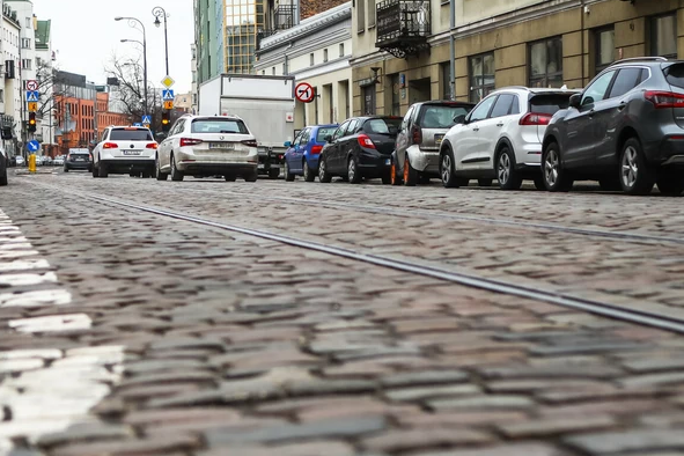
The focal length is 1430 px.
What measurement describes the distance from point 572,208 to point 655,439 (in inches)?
436

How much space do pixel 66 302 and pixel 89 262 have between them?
2.27 metres

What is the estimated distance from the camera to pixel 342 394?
400 cm

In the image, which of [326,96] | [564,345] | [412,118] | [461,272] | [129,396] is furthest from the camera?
[326,96]

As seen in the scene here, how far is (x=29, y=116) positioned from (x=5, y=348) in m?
57.0

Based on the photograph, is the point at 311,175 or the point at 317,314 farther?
the point at 311,175

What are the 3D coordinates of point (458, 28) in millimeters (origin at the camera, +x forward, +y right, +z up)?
(38326, 3139, 5362)

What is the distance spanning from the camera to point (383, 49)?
43.7 meters

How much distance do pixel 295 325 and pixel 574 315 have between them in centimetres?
113

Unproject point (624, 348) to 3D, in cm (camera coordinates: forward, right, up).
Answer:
(478, 94, -40)

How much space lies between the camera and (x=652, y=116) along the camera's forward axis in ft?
55.7

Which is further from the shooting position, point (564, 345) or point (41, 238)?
point (41, 238)

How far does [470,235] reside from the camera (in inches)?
413

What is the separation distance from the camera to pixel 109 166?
45899 millimetres

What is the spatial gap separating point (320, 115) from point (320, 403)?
53.3 meters

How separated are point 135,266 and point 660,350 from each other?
4.12 meters

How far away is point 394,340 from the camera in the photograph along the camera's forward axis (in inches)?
198

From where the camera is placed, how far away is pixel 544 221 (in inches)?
478

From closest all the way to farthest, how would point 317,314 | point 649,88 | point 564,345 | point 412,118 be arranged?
point 564,345
point 317,314
point 649,88
point 412,118

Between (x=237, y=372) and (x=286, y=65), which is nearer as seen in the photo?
(x=237, y=372)

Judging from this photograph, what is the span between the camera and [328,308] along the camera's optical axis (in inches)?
237

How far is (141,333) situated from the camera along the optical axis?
5.31 meters

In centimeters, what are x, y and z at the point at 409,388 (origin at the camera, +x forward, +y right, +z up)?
(407, 19, -46)
